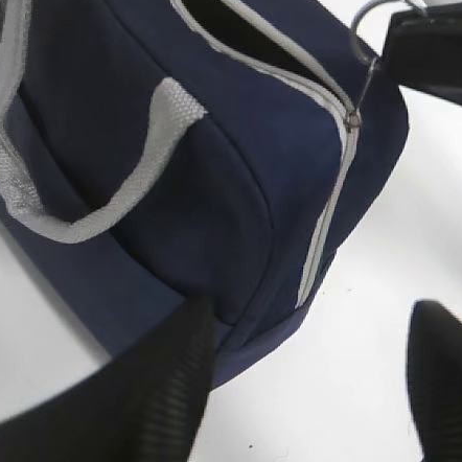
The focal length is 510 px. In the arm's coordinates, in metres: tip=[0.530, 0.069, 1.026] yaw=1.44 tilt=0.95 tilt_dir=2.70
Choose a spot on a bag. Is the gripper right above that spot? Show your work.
Bag: pixel (172, 145)
Where the gripper would land: (153, 446)
Offset right in the picture: about -0.034 m (measured in the arm's xy plane; from this camera angle, the point appears right of the landing spot)
Offset up in the picture: about 0.084 m
Picture right, in the arm's axes = (cos(yaw), sin(yaw)) = (cos(1.44), sin(1.44)) = (0.130, 0.991)
Picture up, in the arm's axes = (-sin(yaw), cos(yaw)) = (-0.991, 0.130)
Move = offset right * picture right + offset up * picture up = -0.034 * (0.130, 0.991) + 0.084 * (-0.991, 0.130) = (-0.088, -0.023) m
Target = tip + move = (0.530, 0.069) + (-0.088, -0.023) = (0.442, 0.046) m
Length of the move = sqrt((-0.088)^2 + (-0.023)^2) = 0.091 m
Lined up (within 0.02 m)? 0.091 >= 0.02, so no
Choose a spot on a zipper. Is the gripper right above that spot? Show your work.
Zipper: pixel (332, 98)
Where the gripper would land: (153, 446)
Offset right in the picture: about 0.020 m
Offset up in the picture: about 0.108 m
Picture right, in the arm's axes = (cos(yaw), sin(yaw)) = (cos(1.44), sin(1.44)) = (0.130, 0.991)
Picture up, in the arm's axes = (-sin(yaw), cos(yaw)) = (-0.991, 0.130)
Move = offset right * picture right + offset up * picture up = 0.020 * (0.130, 0.991) + 0.108 * (-0.991, 0.130) = (-0.104, 0.034) m
Target = tip + move = (0.530, 0.069) + (-0.104, 0.034) = (0.426, 0.103) m
Length of the move = sqrt((-0.104)^2 + 0.034^2) = 0.109 m
Lined up (within 0.02 m)? 0.109 >= 0.02, so no
